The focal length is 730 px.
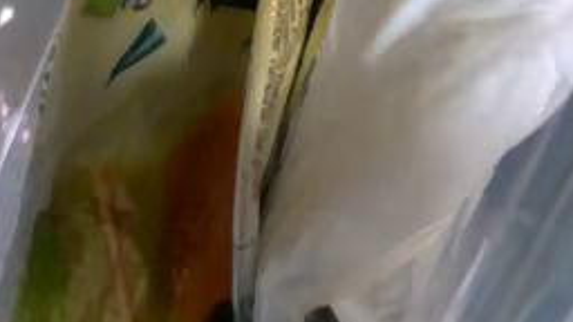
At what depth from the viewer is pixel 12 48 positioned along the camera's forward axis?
9.45 inches

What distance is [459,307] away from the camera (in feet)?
0.72

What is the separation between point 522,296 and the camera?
0.21 meters

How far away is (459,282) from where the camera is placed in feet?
0.71

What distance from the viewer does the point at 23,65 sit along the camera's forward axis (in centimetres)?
24.0

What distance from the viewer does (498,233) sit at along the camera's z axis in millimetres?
213
